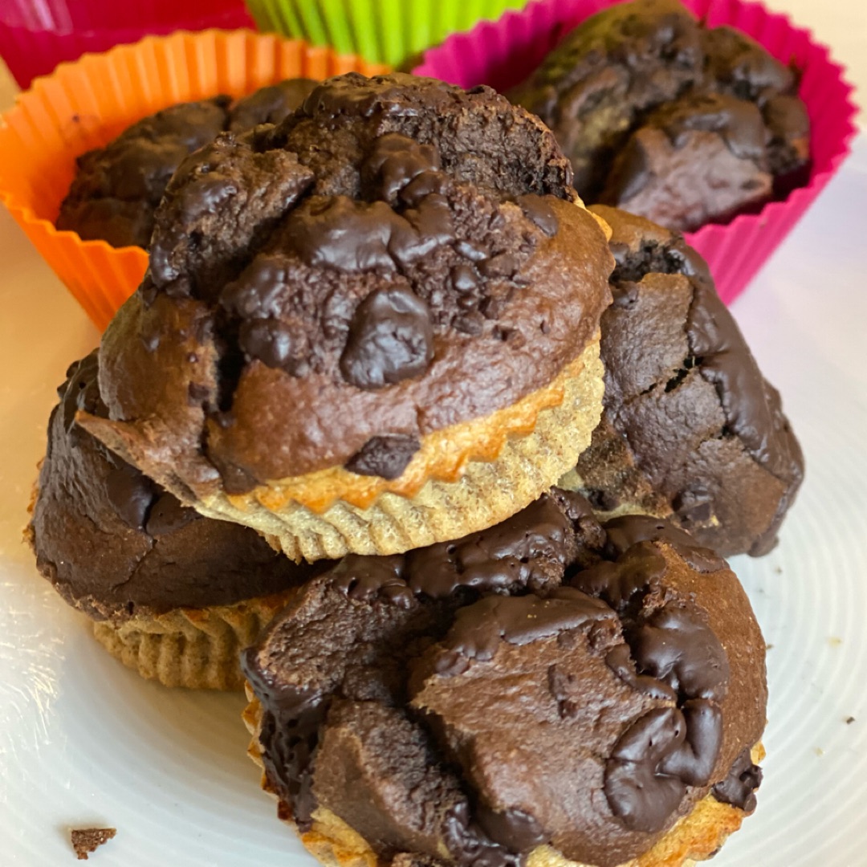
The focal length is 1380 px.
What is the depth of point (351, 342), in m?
0.188
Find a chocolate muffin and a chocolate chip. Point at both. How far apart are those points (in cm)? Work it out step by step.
Chocolate muffin: at (362, 321), depth: about 18.8 cm
Chocolate chip: at (388, 339), depth: about 18.8 cm
Difference across the image: about 0.4 cm
Depth difference = 18.8 - 18.8 = 0.0 cm
Distance = sqrt(difference across the image^2 + depth difference^2) = sqrt(0.4^2 + 0.0^2) = 0.4 cm
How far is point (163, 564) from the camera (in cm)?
23.5
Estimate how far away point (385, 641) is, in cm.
20.4
